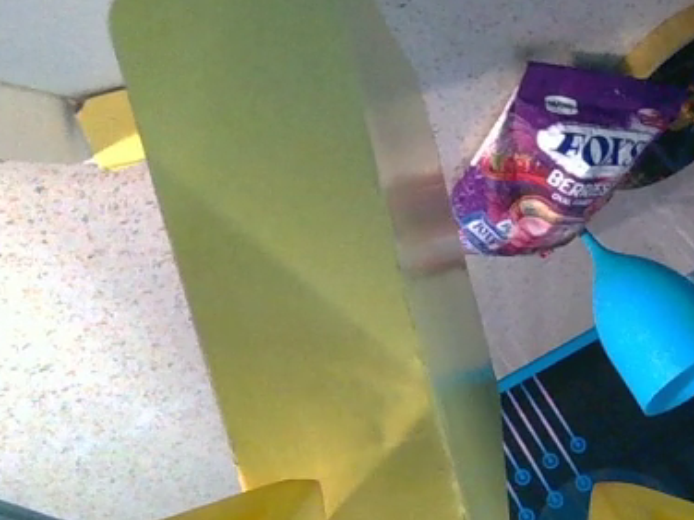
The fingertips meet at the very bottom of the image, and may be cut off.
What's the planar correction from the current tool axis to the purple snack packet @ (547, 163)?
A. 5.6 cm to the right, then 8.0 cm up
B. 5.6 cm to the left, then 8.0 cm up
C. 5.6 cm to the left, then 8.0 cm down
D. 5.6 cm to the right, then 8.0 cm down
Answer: D. 5.6 cm to the right, then 8.0 cm down
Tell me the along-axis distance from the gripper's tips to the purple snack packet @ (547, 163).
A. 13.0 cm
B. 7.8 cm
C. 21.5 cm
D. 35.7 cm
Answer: D. 35.7 cm
